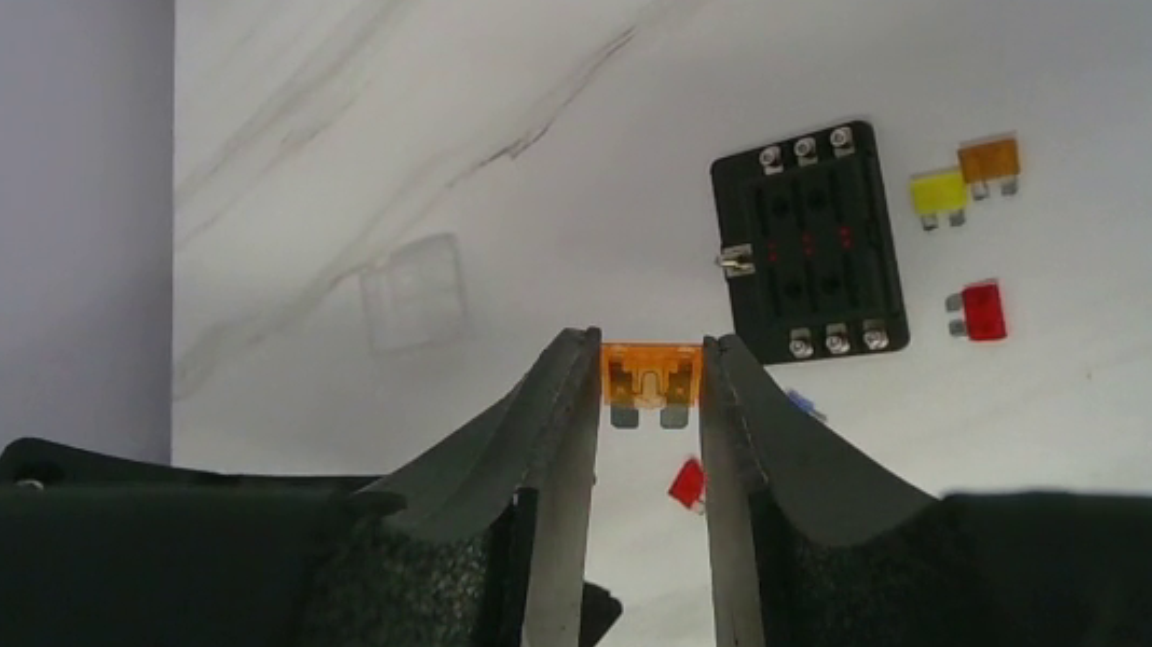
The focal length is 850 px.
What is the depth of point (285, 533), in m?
0.03
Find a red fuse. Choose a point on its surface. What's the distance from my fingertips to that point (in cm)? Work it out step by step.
Where the fingertips would meet: at (633, 352), depth ≈ 14.9 cm
Red fuse: at (978, 303), depth ≈ 28.8 cm
Ahead = object depth - fingertip depth = 28.8 - 14.9 = 13.9 cm
Right of the fingertips ≈ 11.2 cm
Down from the fingertips ≈ 0.0 cm
Distance = sqrt(ahead^2 + right^2 + down^2) = sqrt(13.9^2 + 11.2^2 + 0.0^2) = 17.9 cm
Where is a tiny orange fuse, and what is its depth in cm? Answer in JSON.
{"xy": [643, 374], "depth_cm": 15.0}
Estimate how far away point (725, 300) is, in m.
0.35
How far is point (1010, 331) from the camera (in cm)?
28.4
